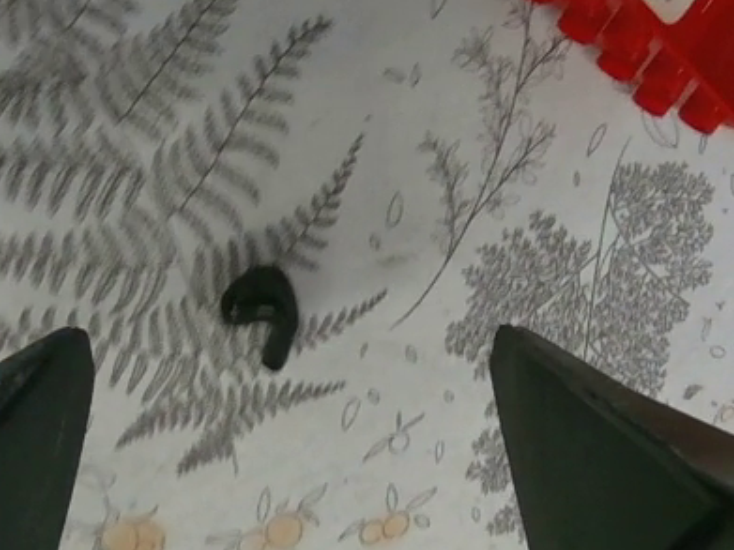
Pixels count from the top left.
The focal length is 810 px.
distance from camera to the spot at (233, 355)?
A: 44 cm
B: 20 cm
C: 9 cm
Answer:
B
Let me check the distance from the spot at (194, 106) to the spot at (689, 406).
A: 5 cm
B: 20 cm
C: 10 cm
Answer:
B
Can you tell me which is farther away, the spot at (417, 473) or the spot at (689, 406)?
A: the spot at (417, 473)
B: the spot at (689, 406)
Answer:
B
